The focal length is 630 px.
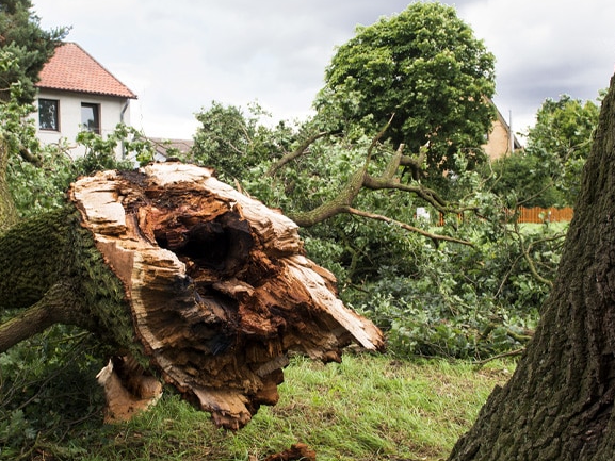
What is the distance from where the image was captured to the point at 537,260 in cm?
630

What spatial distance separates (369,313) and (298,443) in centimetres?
288

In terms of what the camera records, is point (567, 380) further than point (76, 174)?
No

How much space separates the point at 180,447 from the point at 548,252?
14.0 feet

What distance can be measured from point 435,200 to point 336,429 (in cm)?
430

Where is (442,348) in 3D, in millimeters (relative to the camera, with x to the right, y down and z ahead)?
(1164, 1028, 5511)

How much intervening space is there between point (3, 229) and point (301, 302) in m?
2.07

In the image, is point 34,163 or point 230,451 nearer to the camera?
point 230,451

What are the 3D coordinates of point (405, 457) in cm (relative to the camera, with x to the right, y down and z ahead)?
(50, 117, 323)

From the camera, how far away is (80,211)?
8.97ft

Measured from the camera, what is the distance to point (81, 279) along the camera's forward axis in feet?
8.87

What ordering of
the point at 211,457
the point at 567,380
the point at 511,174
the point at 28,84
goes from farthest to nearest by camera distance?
the point at 28,84
the point at 511,174
the point at 211,457
the point at 567,380

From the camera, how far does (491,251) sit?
6.45 meters

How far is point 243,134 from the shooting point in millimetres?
8663

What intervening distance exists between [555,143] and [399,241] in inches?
72.5

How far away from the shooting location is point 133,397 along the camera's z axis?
143 inches

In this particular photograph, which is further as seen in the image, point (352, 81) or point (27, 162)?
point (352, 81)

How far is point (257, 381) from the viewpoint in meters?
2.63

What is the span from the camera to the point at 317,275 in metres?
2.92

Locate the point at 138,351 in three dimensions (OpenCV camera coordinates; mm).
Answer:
(-665, 476, 2403)

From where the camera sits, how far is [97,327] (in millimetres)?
2886

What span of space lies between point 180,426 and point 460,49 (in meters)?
26.9

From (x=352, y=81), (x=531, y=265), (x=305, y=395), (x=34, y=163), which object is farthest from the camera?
(x=352, y=81)
